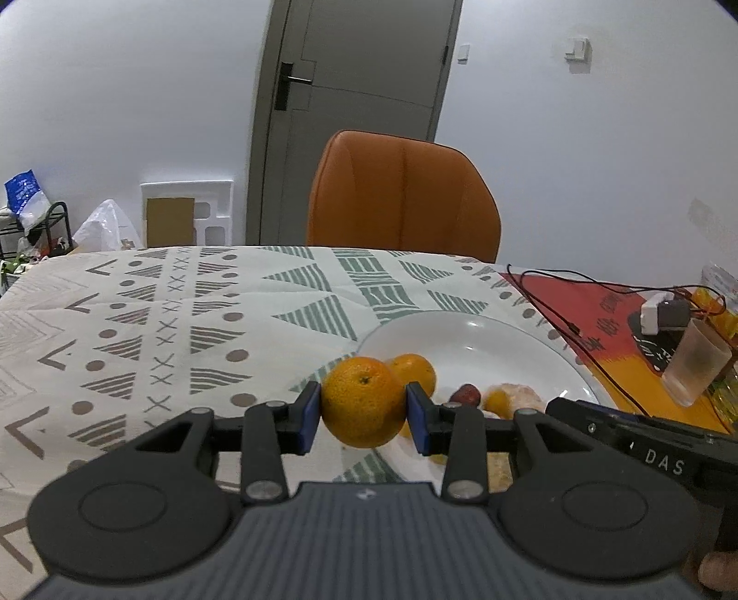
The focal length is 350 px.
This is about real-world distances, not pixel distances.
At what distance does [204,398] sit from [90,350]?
0.414 ft

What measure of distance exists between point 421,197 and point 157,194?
4.145 ft

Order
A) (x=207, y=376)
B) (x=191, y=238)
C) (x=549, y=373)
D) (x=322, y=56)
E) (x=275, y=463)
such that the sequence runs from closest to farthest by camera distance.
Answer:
(x=275, y=463), (x=207, y=376), (x=549, y=373), (x=322, y=56), (x=191, y=238)

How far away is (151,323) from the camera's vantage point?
0.896 ft

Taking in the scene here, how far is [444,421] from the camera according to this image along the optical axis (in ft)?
0.344

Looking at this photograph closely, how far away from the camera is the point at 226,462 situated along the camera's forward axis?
0.185 metres

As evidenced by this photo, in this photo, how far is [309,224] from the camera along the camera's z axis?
2.018ft

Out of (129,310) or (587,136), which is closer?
(129,310)

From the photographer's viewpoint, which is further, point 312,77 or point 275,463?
point 312,77

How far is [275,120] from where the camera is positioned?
135.0 centimetres

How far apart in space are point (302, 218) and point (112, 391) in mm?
1537

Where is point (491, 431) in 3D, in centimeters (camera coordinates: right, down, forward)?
(3.8, 3.7, 9.3)

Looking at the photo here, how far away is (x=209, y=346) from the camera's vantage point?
26.3cm

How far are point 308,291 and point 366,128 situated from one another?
1397 millimetres

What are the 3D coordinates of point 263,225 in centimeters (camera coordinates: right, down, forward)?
(-49.9, -40.4, 160.4)

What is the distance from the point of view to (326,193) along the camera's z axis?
0.609 metres

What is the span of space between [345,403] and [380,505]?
2.86 inches

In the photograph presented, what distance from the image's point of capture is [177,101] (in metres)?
1.153

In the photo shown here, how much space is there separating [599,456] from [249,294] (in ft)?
1.082

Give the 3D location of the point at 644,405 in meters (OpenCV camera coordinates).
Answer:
(0.334, 0.116, 0.297)

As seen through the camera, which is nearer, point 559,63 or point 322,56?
point 559,63

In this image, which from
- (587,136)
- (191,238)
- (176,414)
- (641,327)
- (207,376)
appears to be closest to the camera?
(176,414)

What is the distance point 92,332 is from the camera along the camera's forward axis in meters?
0.243
